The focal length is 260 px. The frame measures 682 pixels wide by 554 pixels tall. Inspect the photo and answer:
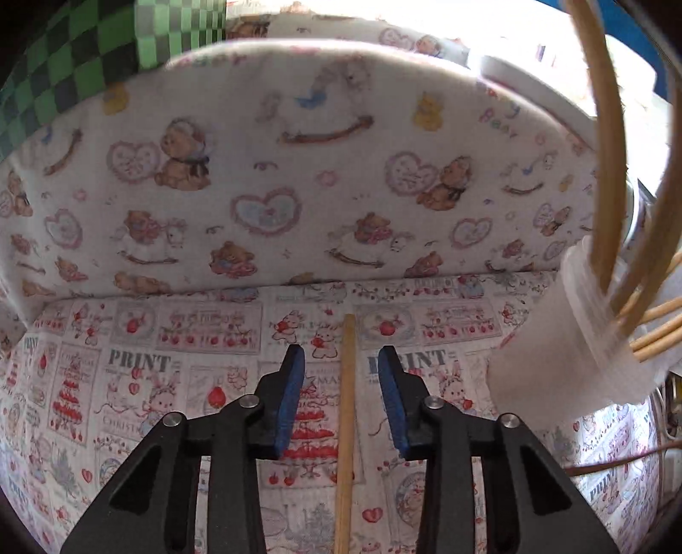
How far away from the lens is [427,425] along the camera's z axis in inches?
2.62

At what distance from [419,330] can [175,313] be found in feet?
0.54

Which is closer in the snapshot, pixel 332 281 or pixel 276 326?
pixel 276 326

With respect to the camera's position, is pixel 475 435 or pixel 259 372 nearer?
pixel 475 435

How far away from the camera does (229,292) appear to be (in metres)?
0.17

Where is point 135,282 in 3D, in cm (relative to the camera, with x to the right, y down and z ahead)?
(-14.0, -0.1, 14.0)

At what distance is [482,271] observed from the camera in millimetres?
204

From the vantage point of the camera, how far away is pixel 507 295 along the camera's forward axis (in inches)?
7.83

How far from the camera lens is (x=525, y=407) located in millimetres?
113

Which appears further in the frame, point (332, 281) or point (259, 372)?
point (332, 281)

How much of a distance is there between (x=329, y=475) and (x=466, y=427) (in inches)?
3.35

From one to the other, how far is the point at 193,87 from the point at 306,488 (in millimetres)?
184

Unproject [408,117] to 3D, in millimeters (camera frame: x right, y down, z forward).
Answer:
(30, -72, 93)

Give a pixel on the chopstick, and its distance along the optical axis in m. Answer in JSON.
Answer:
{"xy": [346, 409], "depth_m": 0.131}

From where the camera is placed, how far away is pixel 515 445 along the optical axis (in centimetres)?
5.0

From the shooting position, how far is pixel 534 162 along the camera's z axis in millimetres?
114

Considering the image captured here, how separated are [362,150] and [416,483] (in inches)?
6.69

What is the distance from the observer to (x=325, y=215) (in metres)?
0.13
